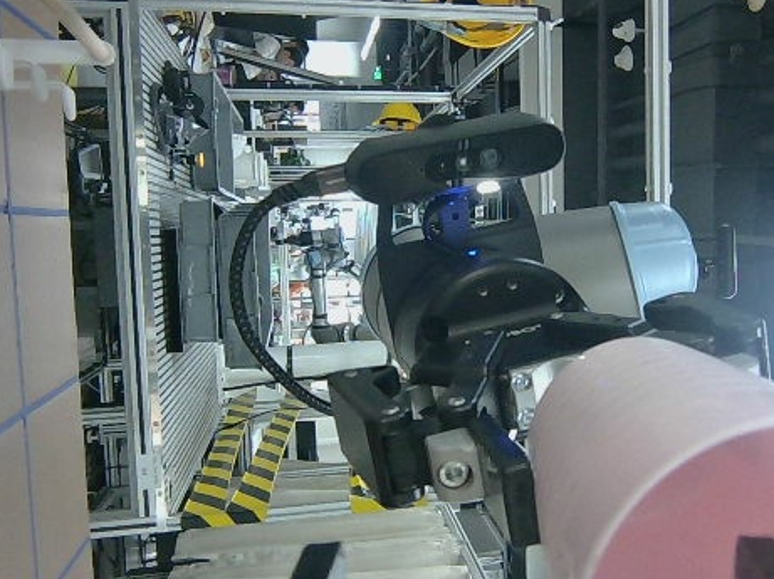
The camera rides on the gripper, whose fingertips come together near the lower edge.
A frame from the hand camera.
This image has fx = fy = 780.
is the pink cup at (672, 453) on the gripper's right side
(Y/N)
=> Y.
